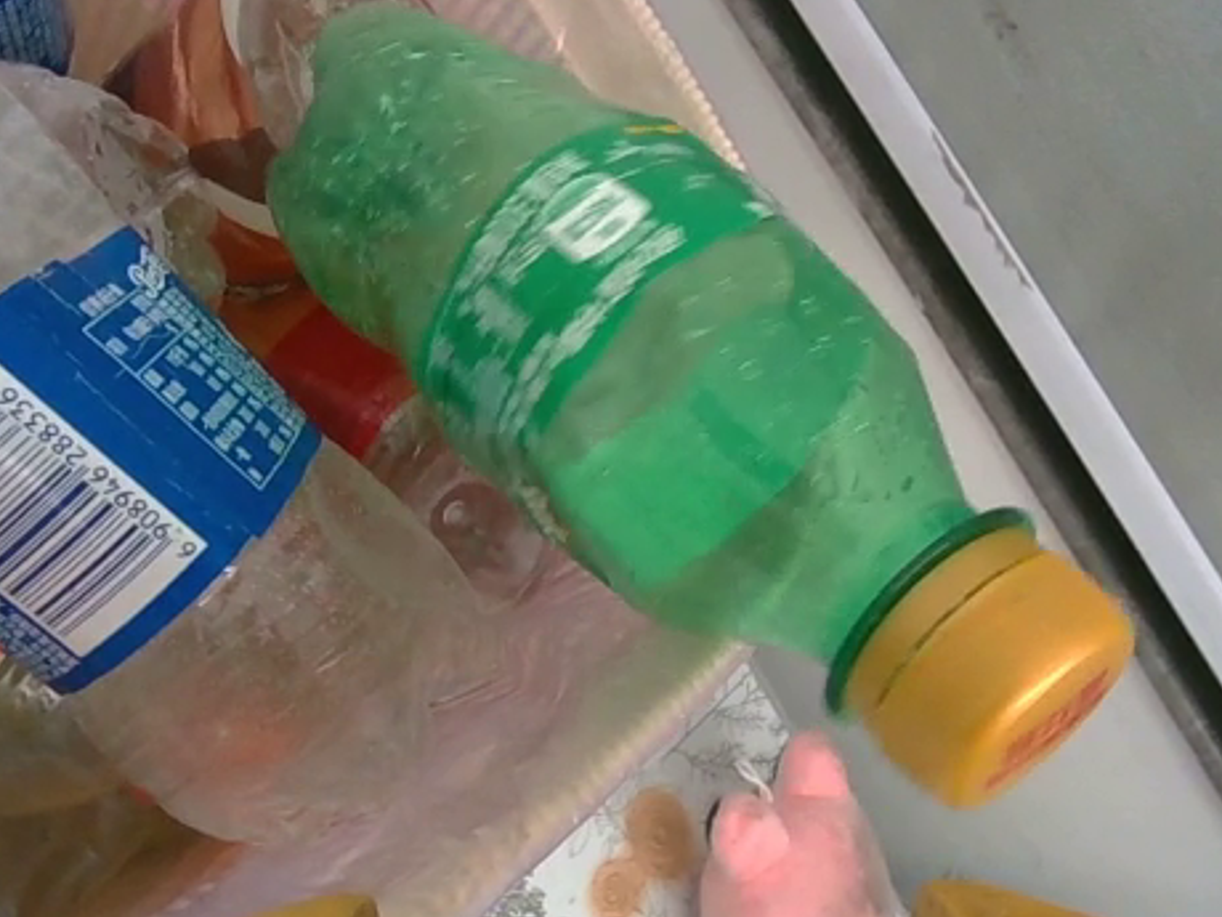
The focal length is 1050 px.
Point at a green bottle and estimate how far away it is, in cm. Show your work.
Location: (636, 365)
Edge pixels: (551, 533), (820, 253)
Size in pixels = sqrt((820 - 551)**2 + (533 - 253)**2) = 388 px
Real size ~ 5.0 cm
Depth = focal length * real size / size in pixels = 1050 * 5.0 / 388 = 13.5 cm
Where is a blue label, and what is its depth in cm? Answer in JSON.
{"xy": [54, 482], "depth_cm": 12.9}
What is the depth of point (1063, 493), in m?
0.60
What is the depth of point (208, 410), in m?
0.14
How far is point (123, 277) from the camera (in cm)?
14.3
